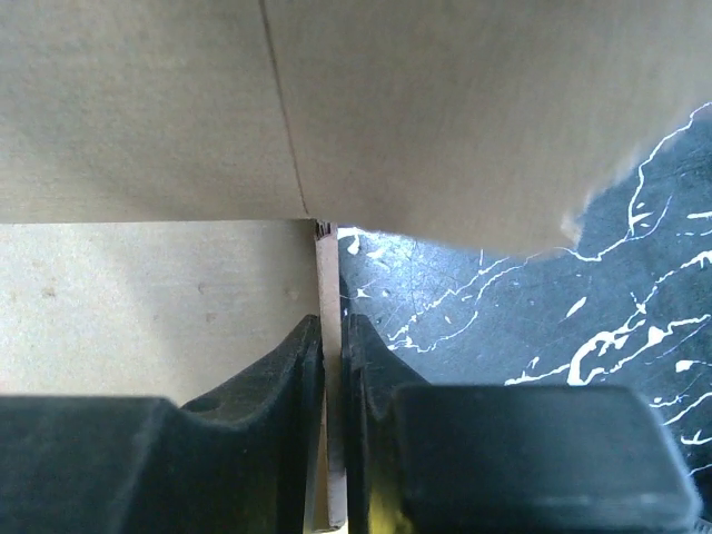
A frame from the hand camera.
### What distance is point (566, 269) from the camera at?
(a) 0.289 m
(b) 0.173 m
b

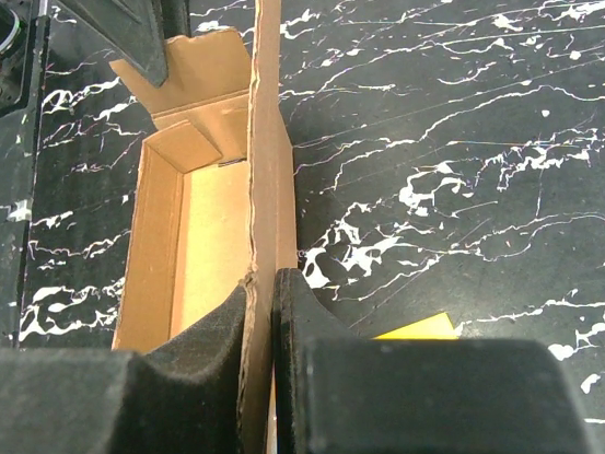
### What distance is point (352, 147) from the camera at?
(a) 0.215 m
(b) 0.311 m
b

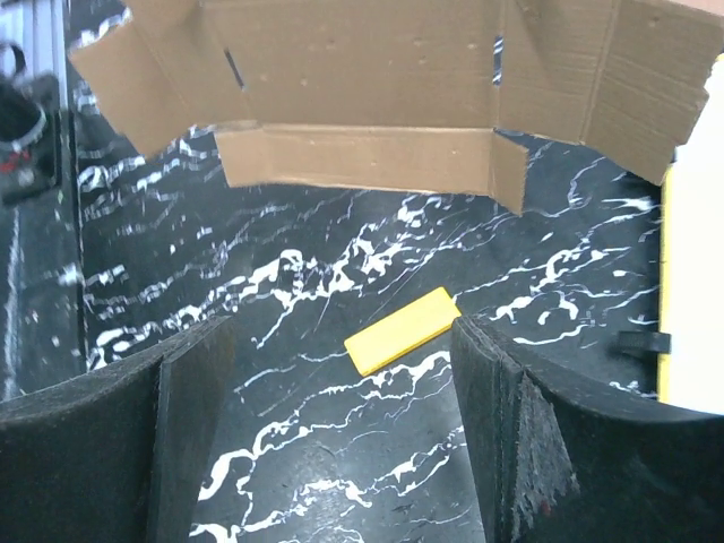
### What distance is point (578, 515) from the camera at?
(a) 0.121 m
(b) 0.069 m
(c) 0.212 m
b

